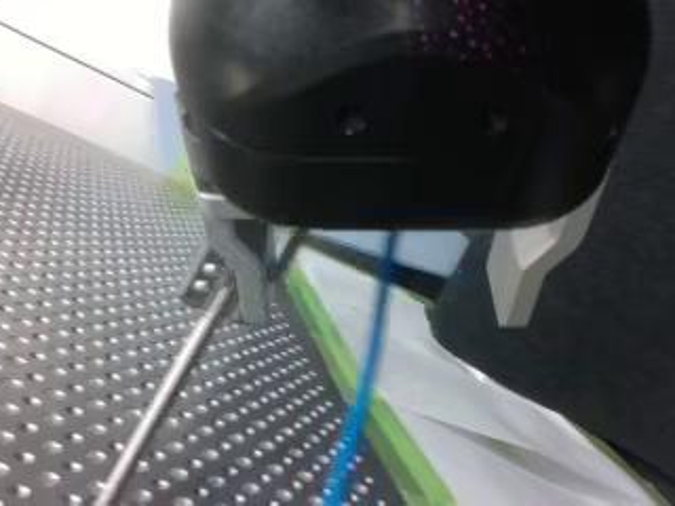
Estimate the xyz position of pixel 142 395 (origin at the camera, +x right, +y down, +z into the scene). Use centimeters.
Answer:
(-10.6, 7.8, 34.9)

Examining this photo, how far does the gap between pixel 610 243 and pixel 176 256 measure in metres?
0.532

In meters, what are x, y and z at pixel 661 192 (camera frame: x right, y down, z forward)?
(0.390, -0.072, 0.777)

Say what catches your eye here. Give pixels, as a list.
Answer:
- blue cable (374, 348)

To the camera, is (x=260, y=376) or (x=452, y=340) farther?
(x=452, y=340)

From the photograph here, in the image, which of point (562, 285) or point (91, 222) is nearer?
point (91, 222)

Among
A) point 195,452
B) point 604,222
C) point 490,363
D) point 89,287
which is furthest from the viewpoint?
point 490,363

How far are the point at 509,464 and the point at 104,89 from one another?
960 mm

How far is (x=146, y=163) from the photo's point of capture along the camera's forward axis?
848 mm

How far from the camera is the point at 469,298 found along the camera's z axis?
0.903 metres

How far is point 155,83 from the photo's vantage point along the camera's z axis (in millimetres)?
1220

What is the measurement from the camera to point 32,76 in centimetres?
108.7

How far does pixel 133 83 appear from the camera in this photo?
3.933ft

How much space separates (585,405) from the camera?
2.677 ft

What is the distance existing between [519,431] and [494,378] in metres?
0.187

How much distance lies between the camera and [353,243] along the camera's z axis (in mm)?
1000

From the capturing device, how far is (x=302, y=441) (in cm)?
39.2

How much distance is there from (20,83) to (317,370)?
0.853 m
